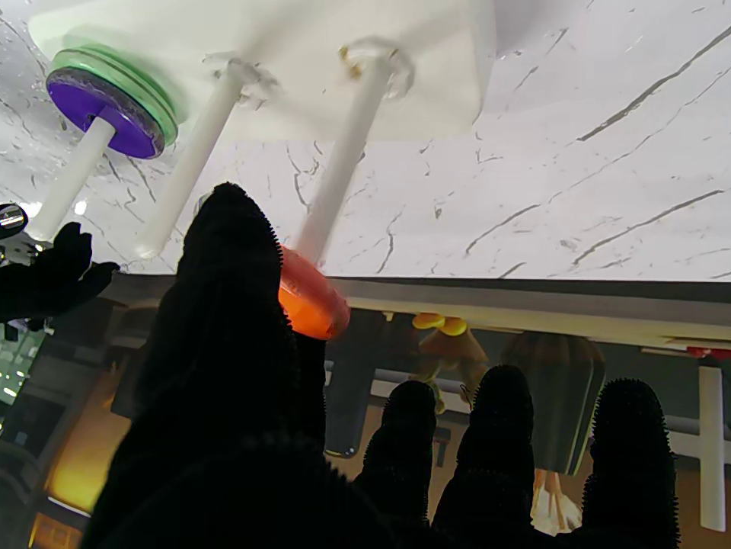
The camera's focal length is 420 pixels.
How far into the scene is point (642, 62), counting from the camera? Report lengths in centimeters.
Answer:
Roughly 16.6 centimeters
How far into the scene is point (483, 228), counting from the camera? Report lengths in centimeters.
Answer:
Roughly 31.8 centimeters
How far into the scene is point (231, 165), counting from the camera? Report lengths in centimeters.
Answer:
Roughly 34.1 centimeters
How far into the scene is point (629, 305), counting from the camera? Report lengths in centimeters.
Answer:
Roughly 54.7 centimeters
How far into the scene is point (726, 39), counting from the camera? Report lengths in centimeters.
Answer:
Roughly 14.9 centimeters
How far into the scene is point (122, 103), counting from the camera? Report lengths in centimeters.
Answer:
Roughly 19.6 centimeters
